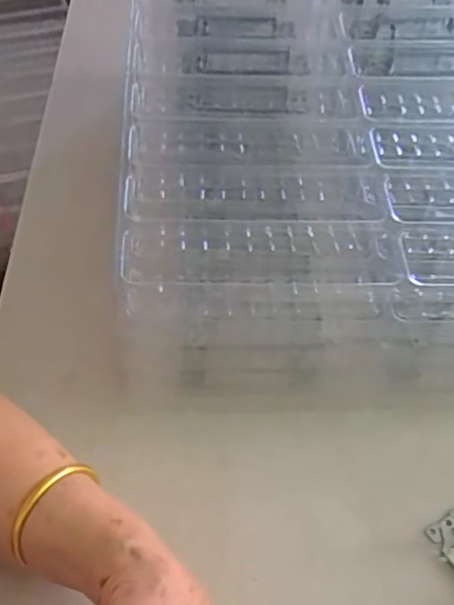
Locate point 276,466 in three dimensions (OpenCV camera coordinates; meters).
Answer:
(0.035, 0.117, 0.390)

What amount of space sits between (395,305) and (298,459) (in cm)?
12.5

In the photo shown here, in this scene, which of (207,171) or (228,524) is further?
(207,171)

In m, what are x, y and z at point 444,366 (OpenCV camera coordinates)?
(0.156, 0.048, 0.408)

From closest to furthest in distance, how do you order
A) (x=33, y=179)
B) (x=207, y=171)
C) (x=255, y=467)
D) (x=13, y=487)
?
(x=13, y=487) → (x=255, y=467) → (x=207, y=171) → (x=33, y=179)

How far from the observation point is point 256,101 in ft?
1.68

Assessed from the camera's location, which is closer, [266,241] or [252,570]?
[252,570]

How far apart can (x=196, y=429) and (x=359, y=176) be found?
20.7 centimetres

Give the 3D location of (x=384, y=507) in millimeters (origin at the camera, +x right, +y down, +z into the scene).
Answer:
(108, 140, 368)

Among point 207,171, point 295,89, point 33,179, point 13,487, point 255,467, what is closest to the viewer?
point 13,487

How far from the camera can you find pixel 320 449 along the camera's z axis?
1.304ft

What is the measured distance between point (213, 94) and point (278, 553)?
365 millimetres

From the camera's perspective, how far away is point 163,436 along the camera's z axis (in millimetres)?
407

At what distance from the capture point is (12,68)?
36.80 inches

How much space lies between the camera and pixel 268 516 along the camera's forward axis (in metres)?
0.37

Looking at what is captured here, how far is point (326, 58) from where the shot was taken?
537 mm

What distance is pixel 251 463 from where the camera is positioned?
1.290 ft

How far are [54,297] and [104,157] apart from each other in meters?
0.17

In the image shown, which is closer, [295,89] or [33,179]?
[295,89]

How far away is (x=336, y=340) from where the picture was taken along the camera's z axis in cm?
37.6

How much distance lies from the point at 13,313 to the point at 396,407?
323mm

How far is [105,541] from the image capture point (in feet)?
0.91

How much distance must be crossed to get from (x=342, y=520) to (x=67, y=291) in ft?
1.09
